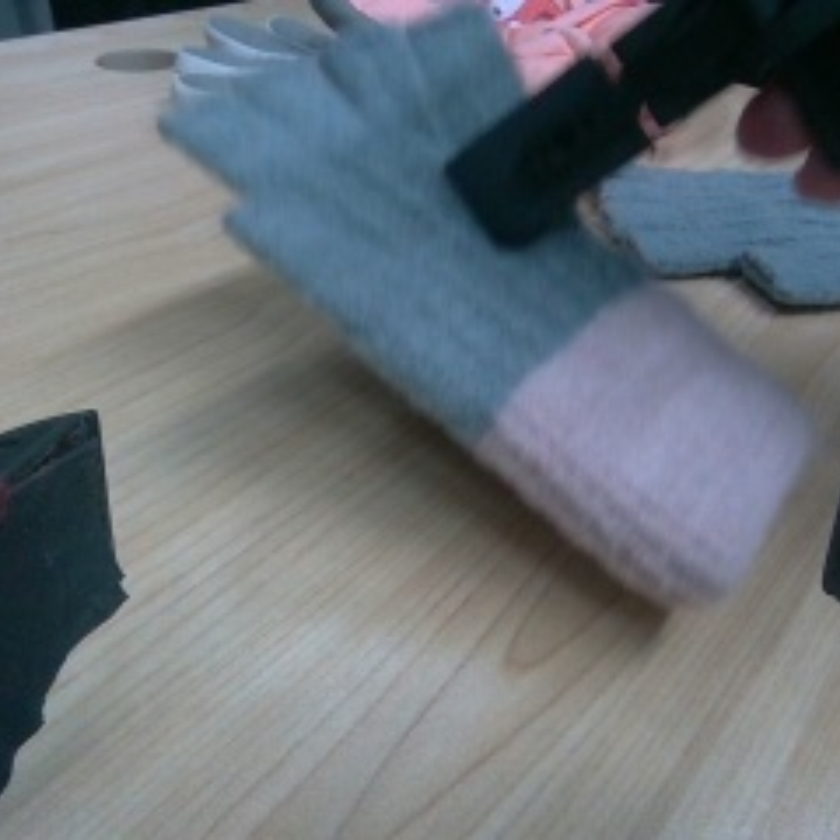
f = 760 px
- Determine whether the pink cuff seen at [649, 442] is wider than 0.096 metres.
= no
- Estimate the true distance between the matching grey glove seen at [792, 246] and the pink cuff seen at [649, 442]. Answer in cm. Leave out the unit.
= 16.1
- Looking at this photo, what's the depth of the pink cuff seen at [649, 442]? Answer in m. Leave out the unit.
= 0.153
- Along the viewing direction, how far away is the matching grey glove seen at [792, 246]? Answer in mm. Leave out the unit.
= 269
